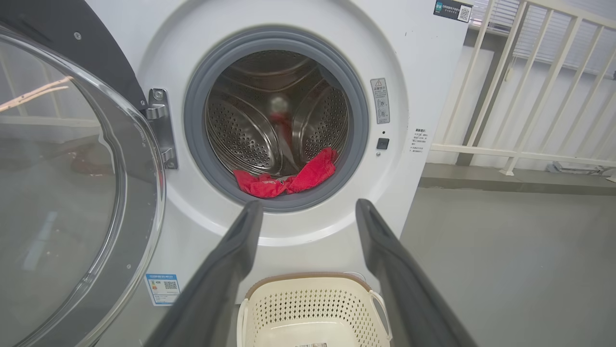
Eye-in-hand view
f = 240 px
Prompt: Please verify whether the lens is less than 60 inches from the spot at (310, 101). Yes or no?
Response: yes

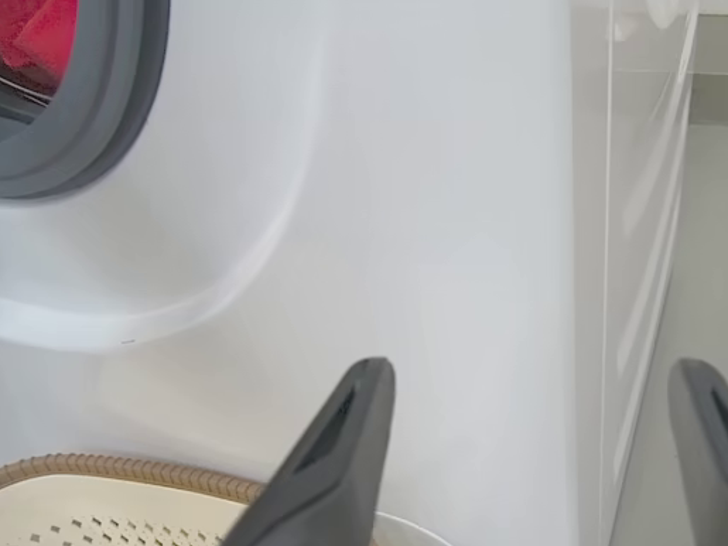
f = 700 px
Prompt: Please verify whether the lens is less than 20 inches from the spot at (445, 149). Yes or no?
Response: yes

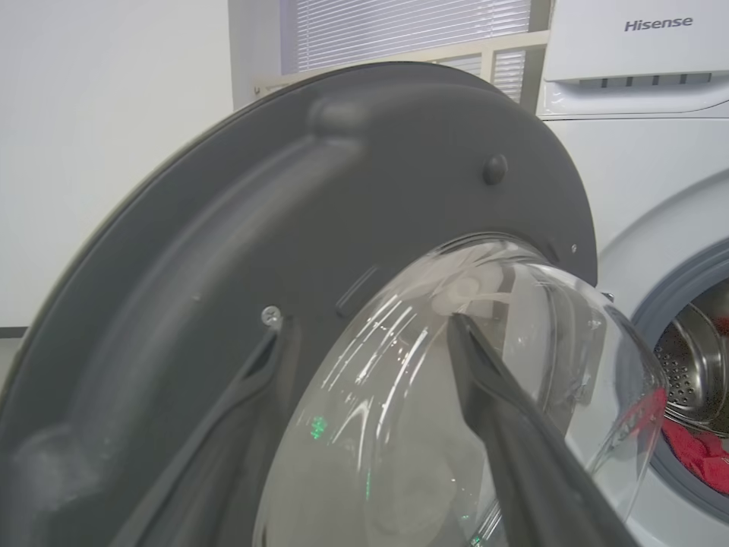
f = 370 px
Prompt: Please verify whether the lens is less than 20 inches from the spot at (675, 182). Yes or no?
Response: yes

